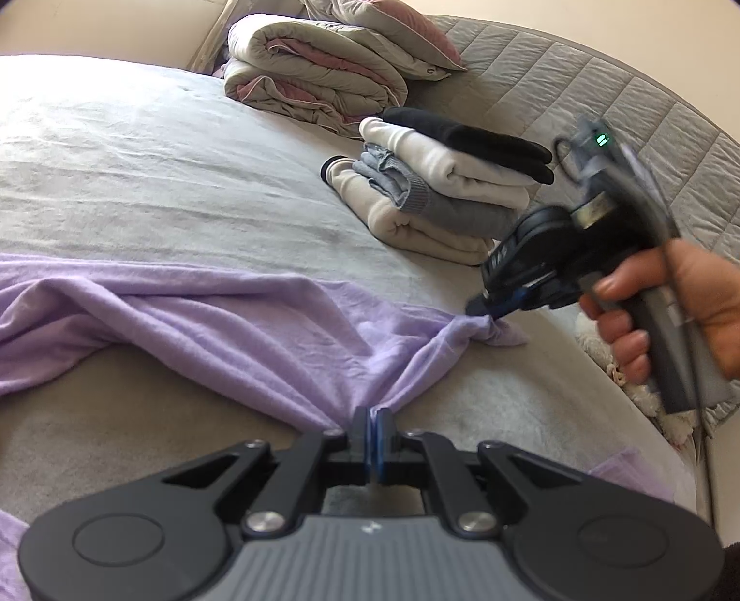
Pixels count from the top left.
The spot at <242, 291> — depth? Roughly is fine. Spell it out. Eighteen centimetres.
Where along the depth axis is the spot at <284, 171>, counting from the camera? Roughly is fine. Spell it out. Forty-one centimetres.
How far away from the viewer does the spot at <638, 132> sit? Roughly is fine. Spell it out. Sixty-three centimetres.
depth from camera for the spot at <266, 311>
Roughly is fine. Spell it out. Eighteen centimetres.
